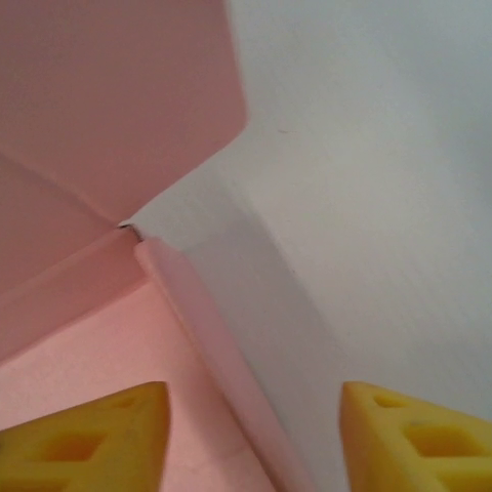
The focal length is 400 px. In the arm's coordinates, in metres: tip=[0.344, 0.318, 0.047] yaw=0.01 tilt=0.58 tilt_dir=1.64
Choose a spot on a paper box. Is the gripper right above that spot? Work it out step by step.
Paper box: pixel (49, 313)
Spot straight below the gripper: (263, 372)
Offset right in the image ≈ -0.059 m
Offset up in the image ≈ 0.020 m
Image right, in the arm's axes = (cos(yaw), sin(yaw)) = (cos(0.01), sin(0.01)) = (1.000, 0.010)
Image up, in the arm's axes = (-sin(yaw), cos(yaw)) = (-0.010, 1.000)
Move = offset right × image right + offset up × image up = -0.059 × (1.000, 0.010) + 0.020 × (-0.010, 1.000) = (-0.059, 0.019) m
Target = tip + move = (0.344, 0.318) + (-0.059, 0.019) = (0.285, 0.337) m
Distance to move = √((-0.059)² + 0.019²) = 0.062 m
Lined up (within 0.02 m)? 0.062 ≥ 0.02, so no
